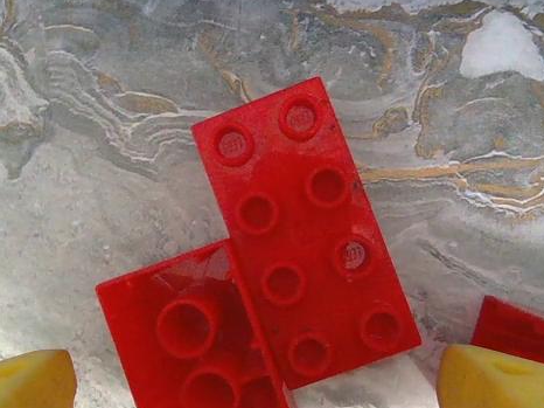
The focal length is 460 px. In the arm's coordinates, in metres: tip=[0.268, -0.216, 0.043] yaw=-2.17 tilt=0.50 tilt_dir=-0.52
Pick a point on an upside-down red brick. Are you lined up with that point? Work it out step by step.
Upside-down red brick: pixel (201, 377)
Where the gripper would land: (255, 361)
Offset right in the image ≈ -0.012 m
Offset up in the image ≈ -0.005 m
Image right, in the arm's axes = (cos(yaw), sin(yaw)) = (cos(-2.17), sin(-2.17)) = (-0.564, -0.826)
Image up, in the arm's axes = (-sin(yaw), cos(yaw)) = (0.826, -0.564)
Move = offset right × image right + offset up × image up = -0.012 × (-0.564, -0.826) + (-0.005) × (0.826, -0.564) = (0.003, 0.013) m
New position = tip + move = (0.268, -0.216) + (0.003, 0.013) = (0.271, -0.203) m
Distance to move = √(0.003² + 0.013²) = 0.013 m
Lined up (within 0.02 m)? 0.013 < 0.02, so yes
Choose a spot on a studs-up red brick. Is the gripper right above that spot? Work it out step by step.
Studs-up red brick: pixel (306, 230)
Where the gripper would land: (255, 361)
Offset right in the image ≈ 0.011 m
Offset up in the image ≈ 0.028 m
Image right, in the arm's axes = (cos(yaw), sin(yaw)) = (cos(-2.17), sin(-2.17)) = (-0.564, -0.826)
Image up, in the arm's axes = (-sin(yaw), cos(yaw)) = (0.826, -0.564)
Move = offset right × image right + offset up × image up = 0.011 × (-0.564, -0.826) + 0.028 × (0.826, -0.564) = (0.017, -0.025) m
New position = tip + move = (0.268, -0.216) + (0.017, -0.025) = (0.285, -0.241) m
Distance to move = √(0.017² + (-0.025)²) = 0.030 m
Lined up (within 0.02 m)? 0.030 ≥ 0.02, so no
